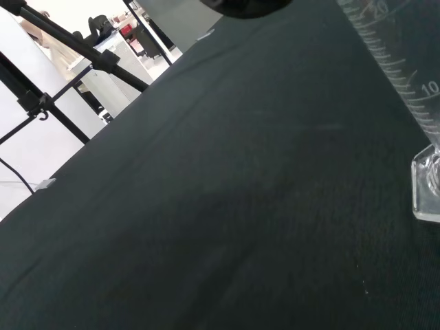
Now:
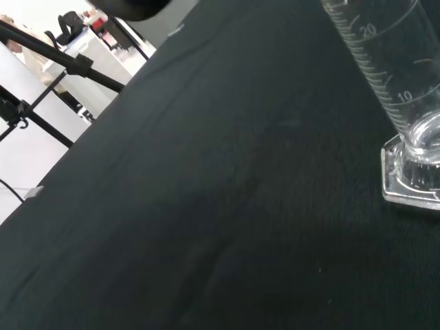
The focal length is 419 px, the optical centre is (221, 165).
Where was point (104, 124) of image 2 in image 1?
[124, 122]
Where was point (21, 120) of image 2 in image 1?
[41, 112]
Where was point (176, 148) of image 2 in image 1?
[198, 150]
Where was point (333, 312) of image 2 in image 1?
out of view
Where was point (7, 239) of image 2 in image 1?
[11, 230]
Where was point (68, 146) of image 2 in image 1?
[84, 142]
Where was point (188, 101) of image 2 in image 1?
[215, 103]
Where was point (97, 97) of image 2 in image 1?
[119, 99]
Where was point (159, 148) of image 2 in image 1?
[180, 148]
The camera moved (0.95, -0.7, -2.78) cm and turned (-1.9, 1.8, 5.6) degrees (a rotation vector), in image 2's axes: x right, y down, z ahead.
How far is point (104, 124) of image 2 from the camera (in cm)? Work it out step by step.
Match in image 1: (124, 122)
Lens distortion: small
Corrected for the turn = (124, 122) rotated by (1.9, -1.8, -5.6) degrees = (105, 118)
Parallax in y = 118 - 124 = -6 px, too small to triangulate
Depth ≈ 66.2 cm
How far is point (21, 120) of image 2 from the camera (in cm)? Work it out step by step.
Match in image 1: (41, 112)
Lens distortion: small
Corrected for the turn = (41, 112) rotated by (1.9, -1.8, -5.6) degrees = (19, 116)
Parallax in y = 116 - 120 = -4 px, too small to triangulate
Depth ≈ 87.1 cm
